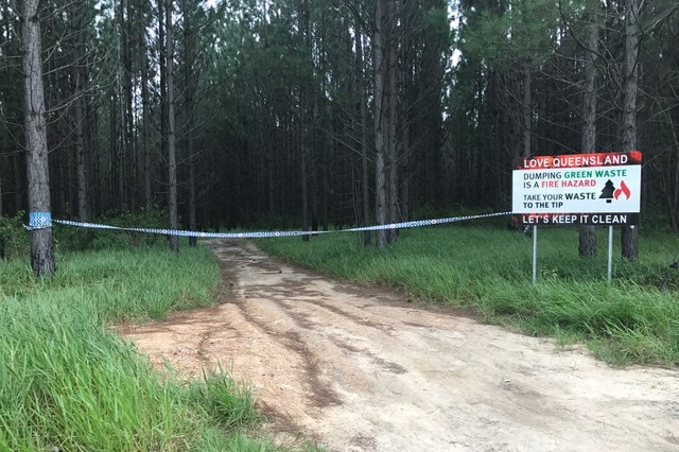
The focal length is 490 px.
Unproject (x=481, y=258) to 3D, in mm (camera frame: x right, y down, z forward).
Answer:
(3055, 698, 10477)

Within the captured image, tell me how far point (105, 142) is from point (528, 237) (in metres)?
32.1

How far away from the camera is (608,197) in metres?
7.62

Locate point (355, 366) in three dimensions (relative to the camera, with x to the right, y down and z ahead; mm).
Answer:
(157, 1343, 4641)

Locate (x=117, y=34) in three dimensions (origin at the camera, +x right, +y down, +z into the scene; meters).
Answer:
(-7.63, -6.57, 16.67)

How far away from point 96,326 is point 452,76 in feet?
79.6

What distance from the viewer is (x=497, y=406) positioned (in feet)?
12.4

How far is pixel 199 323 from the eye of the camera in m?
6.19

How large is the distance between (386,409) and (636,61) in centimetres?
760

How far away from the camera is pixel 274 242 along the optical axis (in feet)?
70.7

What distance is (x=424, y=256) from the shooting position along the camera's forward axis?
11.1 m

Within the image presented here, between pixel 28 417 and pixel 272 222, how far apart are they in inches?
963

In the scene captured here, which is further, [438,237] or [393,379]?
[438,237]

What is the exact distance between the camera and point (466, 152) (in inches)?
1347

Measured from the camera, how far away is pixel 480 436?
327 centimetres

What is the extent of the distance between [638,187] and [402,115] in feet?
32.0

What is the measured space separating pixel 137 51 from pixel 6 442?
20807mm

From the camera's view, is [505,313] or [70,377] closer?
[70,377]

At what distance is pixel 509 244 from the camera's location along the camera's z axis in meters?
14.0

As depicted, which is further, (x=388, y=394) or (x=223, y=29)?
(x=223, y=29)

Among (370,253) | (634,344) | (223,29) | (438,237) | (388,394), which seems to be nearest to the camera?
(388,394)

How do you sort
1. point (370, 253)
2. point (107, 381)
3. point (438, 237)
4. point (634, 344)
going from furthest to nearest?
1. point (438, 237)
2. point (370, 253)
3. point (634, 344)
4. point (107, 381)

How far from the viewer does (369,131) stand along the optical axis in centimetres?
1452
